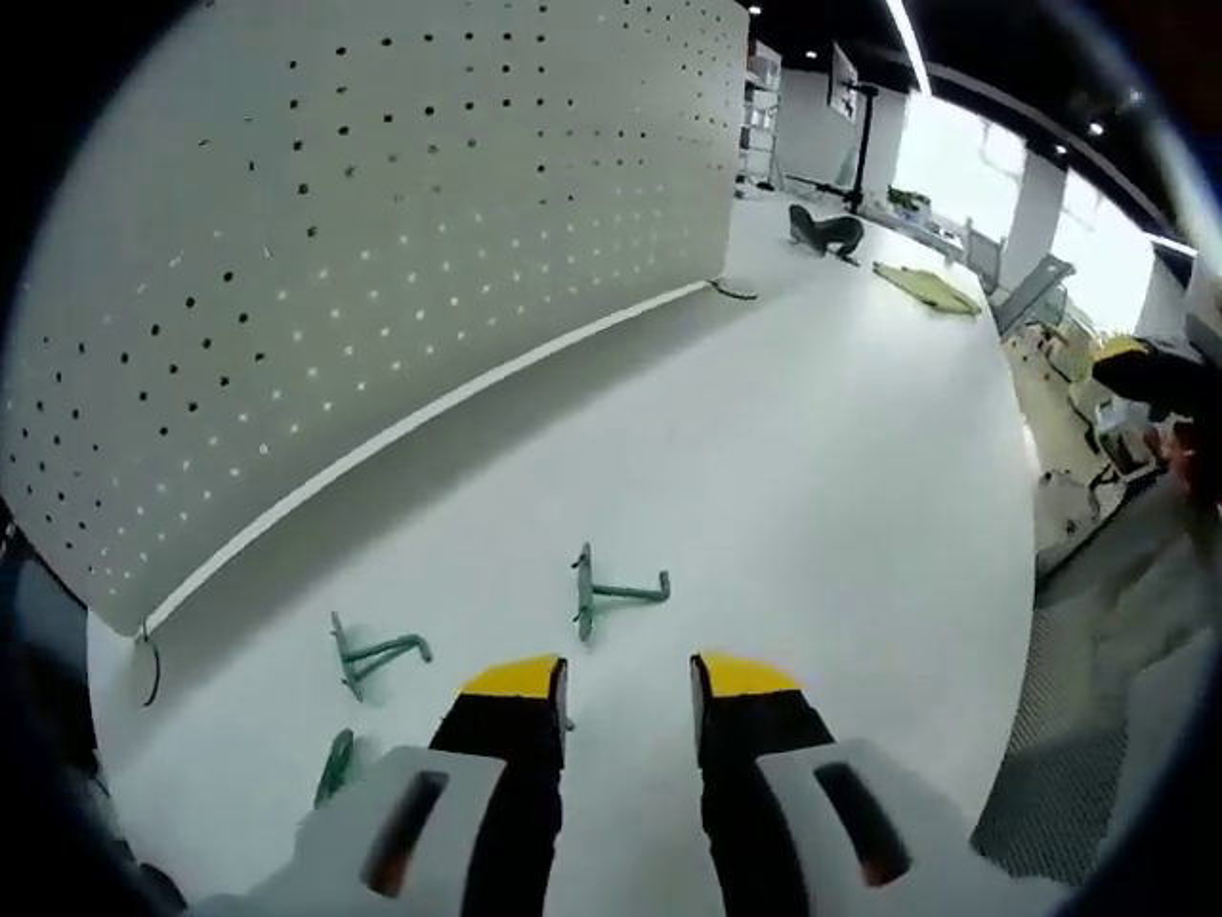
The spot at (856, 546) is 0.000 m above the tabletop.
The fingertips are 0.046 m off the tabletop.
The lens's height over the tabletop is 0.172 m.
